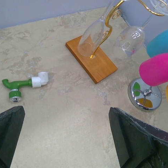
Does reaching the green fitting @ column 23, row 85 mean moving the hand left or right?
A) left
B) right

A)

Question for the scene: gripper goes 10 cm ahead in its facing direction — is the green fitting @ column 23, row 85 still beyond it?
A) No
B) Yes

B)

